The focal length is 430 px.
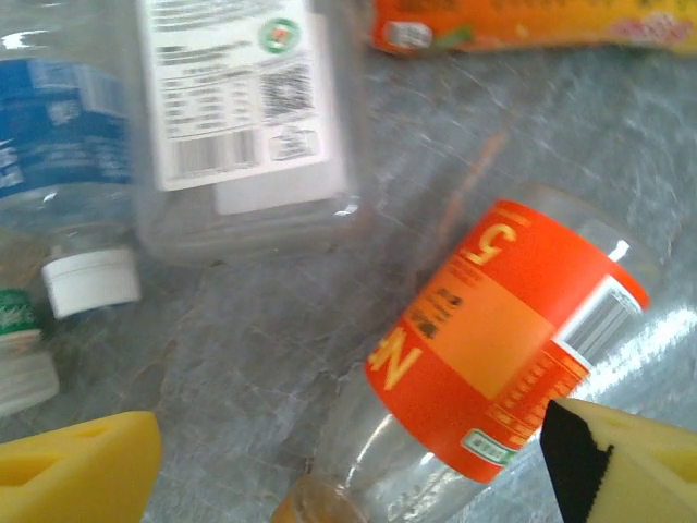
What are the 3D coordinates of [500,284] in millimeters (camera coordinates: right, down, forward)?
(46, 7, 126)

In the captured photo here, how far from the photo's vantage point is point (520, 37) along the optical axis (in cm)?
15.0

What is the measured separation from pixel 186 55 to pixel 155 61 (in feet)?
0.040

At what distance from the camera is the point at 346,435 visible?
147 millimetres

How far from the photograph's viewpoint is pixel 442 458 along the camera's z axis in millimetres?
127

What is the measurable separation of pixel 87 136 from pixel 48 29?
5.5 cm

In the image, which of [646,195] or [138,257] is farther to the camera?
[138,257]

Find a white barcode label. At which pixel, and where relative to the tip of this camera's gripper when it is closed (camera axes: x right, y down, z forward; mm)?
[240, 109], offset (-36, -87, 52)

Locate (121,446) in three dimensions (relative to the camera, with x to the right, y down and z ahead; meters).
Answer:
(-0.042, 0.035, 0.081)

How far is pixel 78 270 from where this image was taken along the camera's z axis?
15.8cm

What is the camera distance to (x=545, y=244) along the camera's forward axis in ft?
0.403

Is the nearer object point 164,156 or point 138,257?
point 164,156

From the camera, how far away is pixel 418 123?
190mm

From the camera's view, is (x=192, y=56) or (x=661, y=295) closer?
(x=192, y=56)

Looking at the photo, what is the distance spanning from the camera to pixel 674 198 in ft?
0.577

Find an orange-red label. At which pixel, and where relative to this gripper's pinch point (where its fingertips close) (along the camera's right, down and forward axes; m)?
(512, 338), offset (0.048, -0.013, 0.029)

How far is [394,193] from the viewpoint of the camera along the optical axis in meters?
0.190

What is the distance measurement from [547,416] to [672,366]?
12.3 centimetres
